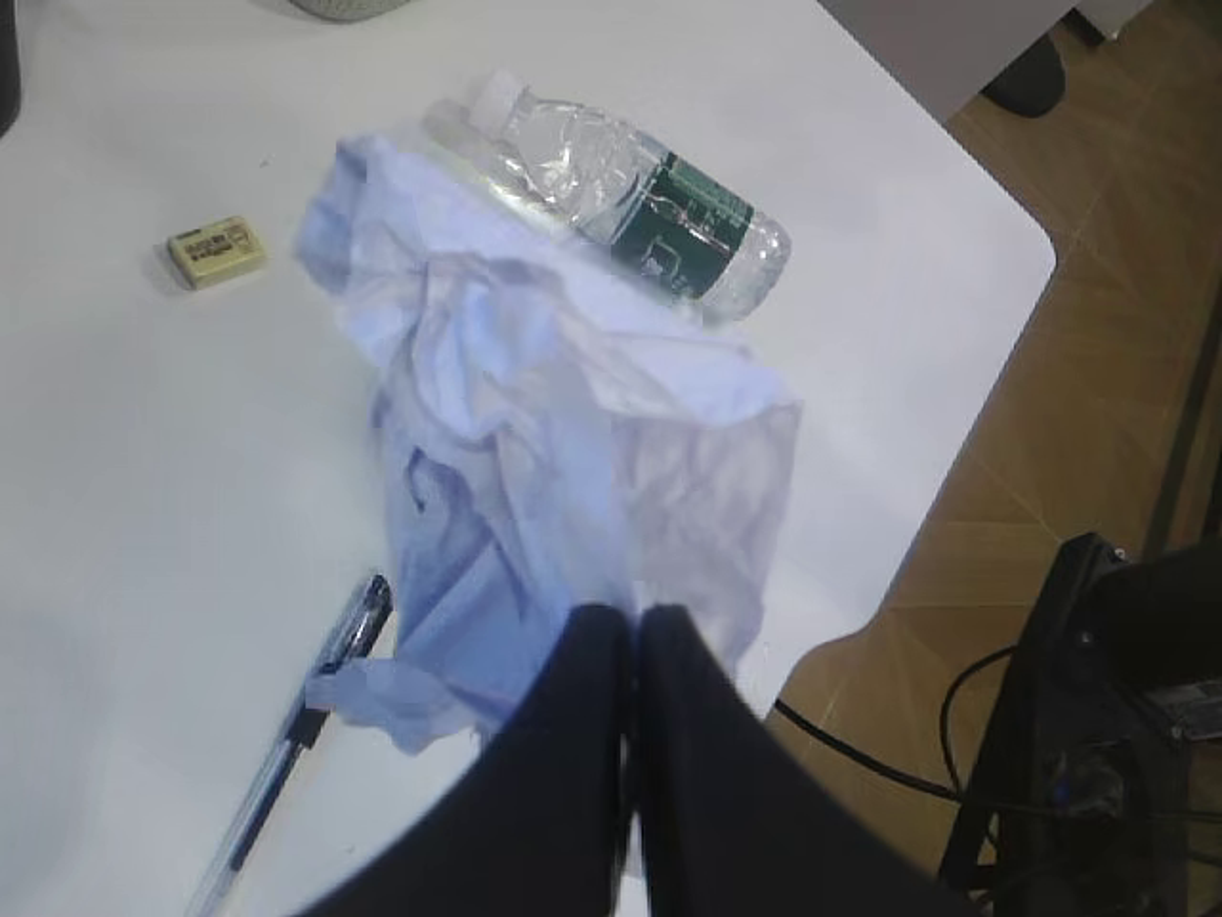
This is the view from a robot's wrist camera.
> More than 4 in wide: is that true of the bottle at (596, 170)? Reply YES or NO.
NO
> How long is the bottle at (596, 170) please? Give it in inches. Digits only.
7.2
